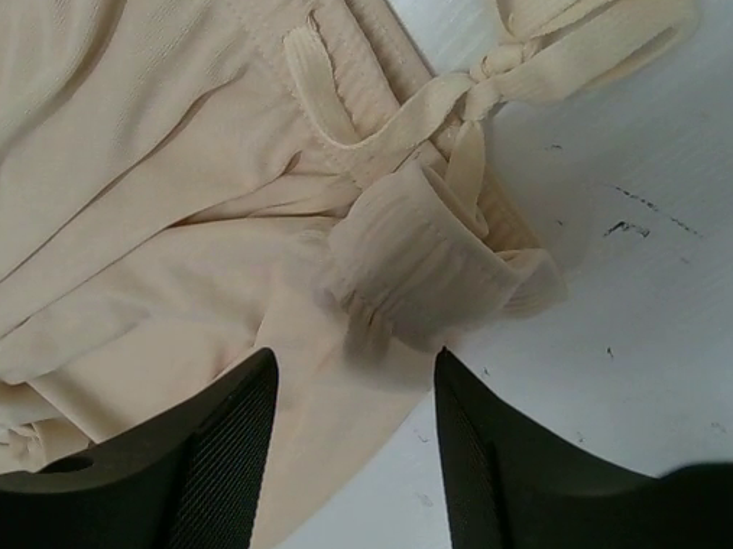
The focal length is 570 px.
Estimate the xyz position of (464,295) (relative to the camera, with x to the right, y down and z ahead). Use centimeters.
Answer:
(2.7, 0.6, 15.4)

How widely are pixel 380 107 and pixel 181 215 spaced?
0.313 feet

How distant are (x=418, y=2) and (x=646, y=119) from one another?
3.17 inches

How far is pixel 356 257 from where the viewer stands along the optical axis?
0.154 metres

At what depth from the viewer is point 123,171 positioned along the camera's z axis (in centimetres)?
23.0

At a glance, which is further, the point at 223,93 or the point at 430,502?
the point at 430,502

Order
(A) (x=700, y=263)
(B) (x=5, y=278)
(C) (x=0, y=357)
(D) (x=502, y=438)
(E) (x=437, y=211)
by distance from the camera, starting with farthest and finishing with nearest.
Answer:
(C) (x=0, y=357)
(B) (x=5, y=278)
(A) (x=700, y=263)
(E) (x=437, y=211)
(D) (x=502, y=438)

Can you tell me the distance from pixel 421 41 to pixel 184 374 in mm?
196

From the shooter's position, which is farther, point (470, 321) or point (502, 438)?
point (470, 321)

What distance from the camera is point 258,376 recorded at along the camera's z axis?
124 mm

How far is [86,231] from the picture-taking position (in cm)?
25.1

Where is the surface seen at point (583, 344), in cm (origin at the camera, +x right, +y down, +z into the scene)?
(8.8, 2.8, 22.6)

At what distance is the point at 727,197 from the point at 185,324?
0.226 metres

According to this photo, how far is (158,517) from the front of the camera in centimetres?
6.9

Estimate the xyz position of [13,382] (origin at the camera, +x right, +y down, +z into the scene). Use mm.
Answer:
(-199, 61, 317)

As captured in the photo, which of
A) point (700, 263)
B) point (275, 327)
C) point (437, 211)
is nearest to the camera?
point (437, 211)

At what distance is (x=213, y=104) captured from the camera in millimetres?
207

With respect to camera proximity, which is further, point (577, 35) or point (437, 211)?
point (577, 35)

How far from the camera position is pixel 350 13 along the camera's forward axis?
0.596 ft

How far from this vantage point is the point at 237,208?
22.7cm

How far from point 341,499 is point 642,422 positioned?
163mm

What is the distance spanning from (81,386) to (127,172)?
5.57 inches

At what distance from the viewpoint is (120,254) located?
0.253 m
